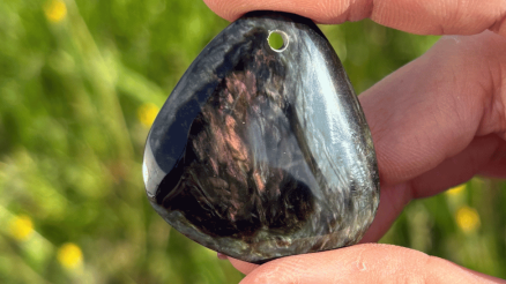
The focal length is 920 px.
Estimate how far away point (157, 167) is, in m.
0.145
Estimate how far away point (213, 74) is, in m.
0.144
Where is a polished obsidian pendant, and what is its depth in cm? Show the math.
Position in the image: (263, 146)
Edges: (259, 12), (268, 259)
Apparent span = sqrt((268 - 259)**2 + (259 - 12)**2) = 247 px
Real span ~ 3.9 cm
Distance from the camera = focal length * real span / apparent span = 920 * 3.9 / 247 = 14.5 cm
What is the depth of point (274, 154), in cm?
14.3
